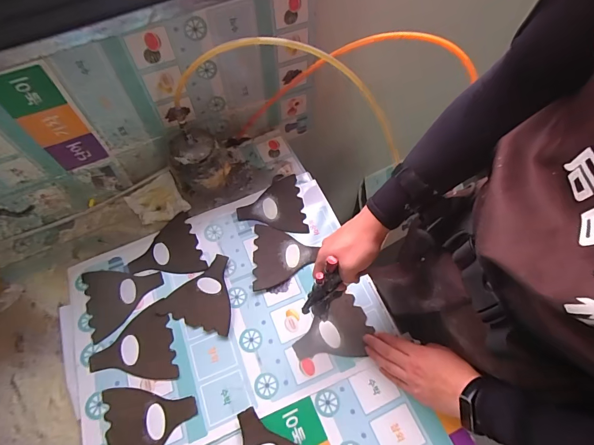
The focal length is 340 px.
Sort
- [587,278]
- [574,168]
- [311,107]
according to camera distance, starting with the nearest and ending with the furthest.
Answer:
[587,278] → [574,168] → [311,107]

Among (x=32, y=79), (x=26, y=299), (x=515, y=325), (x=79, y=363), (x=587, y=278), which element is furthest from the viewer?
(x=26, y=299)

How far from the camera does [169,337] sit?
59.6 centimetres

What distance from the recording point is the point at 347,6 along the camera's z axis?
64.6 centimetres

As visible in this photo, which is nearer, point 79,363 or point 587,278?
point 587,278

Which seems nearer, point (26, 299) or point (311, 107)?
point (26, 299)

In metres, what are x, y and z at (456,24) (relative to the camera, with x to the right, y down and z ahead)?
(0.360, -0.446, 0.775)

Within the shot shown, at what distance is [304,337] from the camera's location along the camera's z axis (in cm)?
59.6

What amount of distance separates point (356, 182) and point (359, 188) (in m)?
0.05

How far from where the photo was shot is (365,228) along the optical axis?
0.46 meters

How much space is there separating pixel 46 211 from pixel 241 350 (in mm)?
490

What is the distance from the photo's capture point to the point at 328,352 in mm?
590

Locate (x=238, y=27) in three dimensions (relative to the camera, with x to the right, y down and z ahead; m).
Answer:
(-0.098, -0.331, 0.581)

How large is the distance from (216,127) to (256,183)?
0.15 m

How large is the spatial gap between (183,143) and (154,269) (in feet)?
0.80

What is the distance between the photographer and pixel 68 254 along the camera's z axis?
67.6 cm

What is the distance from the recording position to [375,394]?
55.3 cm

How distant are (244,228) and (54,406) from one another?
425 mm

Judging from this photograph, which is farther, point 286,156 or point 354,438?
point 286,156

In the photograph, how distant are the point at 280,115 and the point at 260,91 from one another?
0.10 m

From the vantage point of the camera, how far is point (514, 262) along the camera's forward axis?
0.890ft

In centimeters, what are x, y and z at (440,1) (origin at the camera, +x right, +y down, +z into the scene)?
(29.8, -46.0, 71.4)

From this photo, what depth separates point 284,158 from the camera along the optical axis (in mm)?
769
